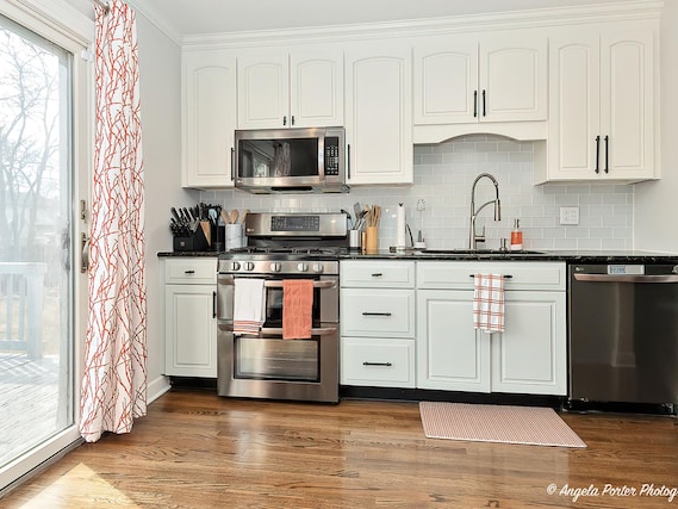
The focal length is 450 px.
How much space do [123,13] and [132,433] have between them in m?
2.21

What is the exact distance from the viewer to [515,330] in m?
2.71

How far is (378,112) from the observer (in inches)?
124

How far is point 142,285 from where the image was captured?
254 centimetres

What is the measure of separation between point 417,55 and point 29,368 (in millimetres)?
2920

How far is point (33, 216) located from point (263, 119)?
1.67 metres

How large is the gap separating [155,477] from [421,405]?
1549 millimetres

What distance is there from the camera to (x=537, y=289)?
8.81ft

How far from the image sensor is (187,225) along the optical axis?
10.5 ft

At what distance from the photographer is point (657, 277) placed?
2542mm

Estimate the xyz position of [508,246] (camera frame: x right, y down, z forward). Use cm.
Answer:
(124, -6, 331)

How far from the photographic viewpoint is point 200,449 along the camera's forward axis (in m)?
2.23

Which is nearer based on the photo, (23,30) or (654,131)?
(23,30)

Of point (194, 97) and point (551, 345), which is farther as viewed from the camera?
point (194, 97)

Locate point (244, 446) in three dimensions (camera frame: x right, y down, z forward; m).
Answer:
(-0.47, 0.96, 2.26)

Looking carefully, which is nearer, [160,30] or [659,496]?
[659,496]

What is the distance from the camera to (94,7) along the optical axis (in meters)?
2.35

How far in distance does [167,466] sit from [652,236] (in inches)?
126

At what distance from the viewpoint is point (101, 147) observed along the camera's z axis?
2.27m

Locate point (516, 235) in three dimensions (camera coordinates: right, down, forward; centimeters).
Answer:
(128, -14, 324)

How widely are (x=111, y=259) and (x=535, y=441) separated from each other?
2342mm

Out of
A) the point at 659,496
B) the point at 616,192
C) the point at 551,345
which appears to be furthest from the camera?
the point at 616,192

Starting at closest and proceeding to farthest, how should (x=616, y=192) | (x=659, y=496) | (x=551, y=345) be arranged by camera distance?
(x=659, y=496) < (x=551, y=345) < (x=616, y=192)
